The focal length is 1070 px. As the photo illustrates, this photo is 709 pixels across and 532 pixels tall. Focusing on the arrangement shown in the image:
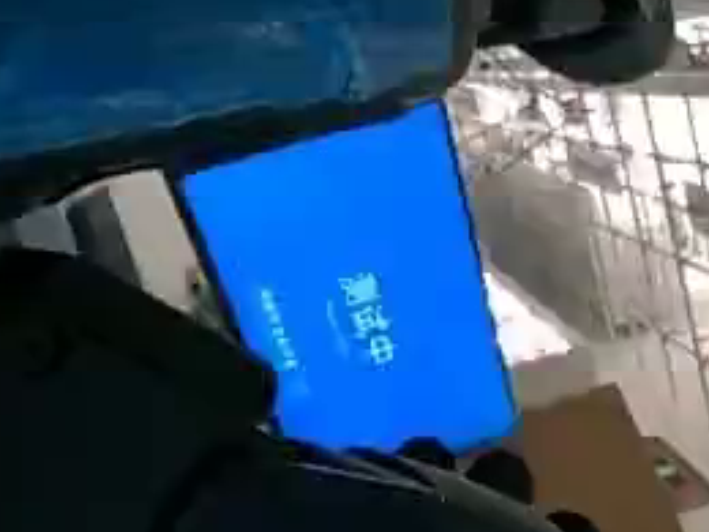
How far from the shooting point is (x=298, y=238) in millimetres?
1393

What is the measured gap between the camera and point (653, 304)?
5555 millimetres

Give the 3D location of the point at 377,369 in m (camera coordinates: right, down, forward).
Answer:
(0.035, 0.144, 1.487)

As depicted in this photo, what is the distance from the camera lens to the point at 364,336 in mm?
1464

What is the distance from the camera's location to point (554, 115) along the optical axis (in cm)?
595.8

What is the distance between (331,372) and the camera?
4.854ft

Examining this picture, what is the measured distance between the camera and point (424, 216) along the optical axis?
1.405 m

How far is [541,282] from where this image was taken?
603.2 cm

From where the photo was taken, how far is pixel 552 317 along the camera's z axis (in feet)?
19.593

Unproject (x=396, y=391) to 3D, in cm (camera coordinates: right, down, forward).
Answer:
(6.2, 17.6, 150.6)

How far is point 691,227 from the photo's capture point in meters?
5.139

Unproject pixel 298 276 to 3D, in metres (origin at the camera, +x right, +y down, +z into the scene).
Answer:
(-0.069, 0.015, 1.415)
